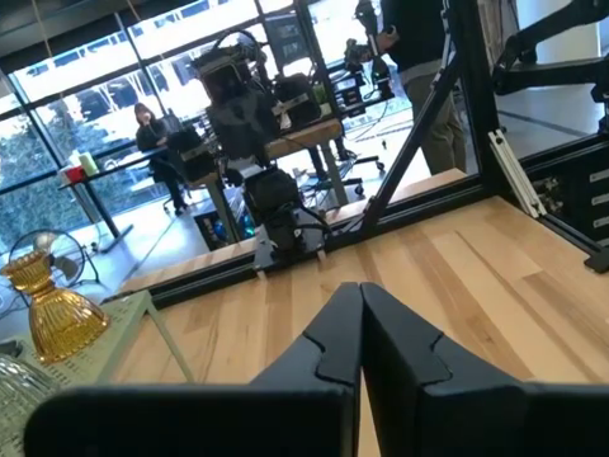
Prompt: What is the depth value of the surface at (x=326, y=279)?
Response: Approximately 65.1 centimetres.

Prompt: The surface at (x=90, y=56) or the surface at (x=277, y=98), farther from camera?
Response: The surface at (x=90, y=56).

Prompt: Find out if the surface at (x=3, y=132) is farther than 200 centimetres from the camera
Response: Yes.

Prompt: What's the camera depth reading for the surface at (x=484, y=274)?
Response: Approximately 51.5 centimetres.

